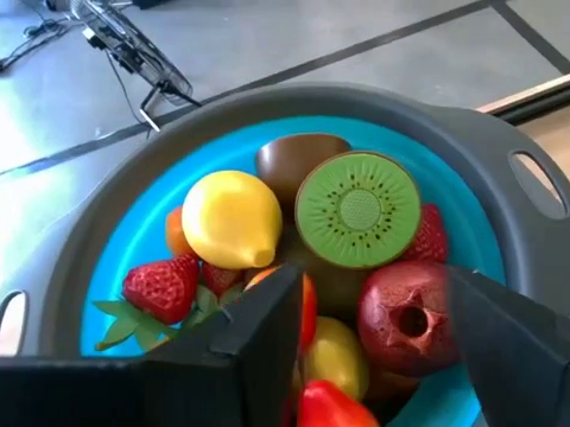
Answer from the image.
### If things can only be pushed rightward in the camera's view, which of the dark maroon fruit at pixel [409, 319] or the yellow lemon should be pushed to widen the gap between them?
the dark maroon fruit

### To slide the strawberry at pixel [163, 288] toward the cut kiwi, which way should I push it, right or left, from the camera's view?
right

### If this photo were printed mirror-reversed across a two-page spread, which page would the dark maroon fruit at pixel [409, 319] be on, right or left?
left

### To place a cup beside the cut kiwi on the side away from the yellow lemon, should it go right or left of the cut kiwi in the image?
right

